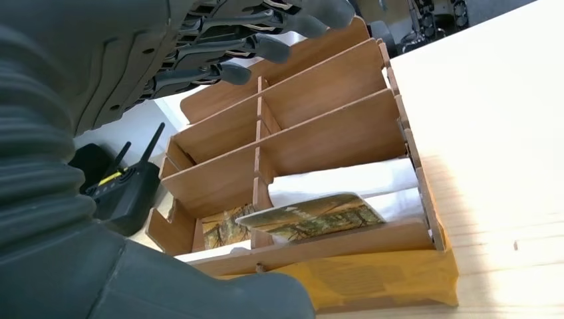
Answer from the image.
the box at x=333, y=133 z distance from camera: 0.20 m.
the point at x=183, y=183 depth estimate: 0.24 m.
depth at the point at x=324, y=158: 0.21 m.
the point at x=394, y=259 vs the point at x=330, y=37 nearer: The point at x=394, y=259.
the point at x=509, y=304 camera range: 0.15 m.
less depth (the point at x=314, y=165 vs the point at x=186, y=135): The point at x=314, y=165.
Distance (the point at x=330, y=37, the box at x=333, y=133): 0.08 m.
